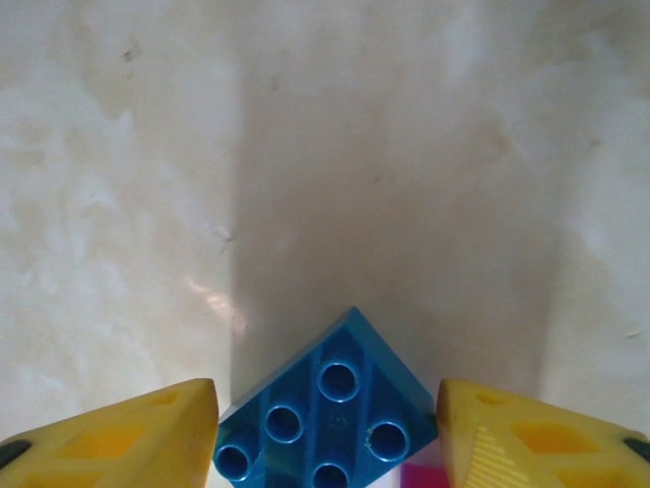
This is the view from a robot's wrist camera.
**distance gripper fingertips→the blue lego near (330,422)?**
0.3 in

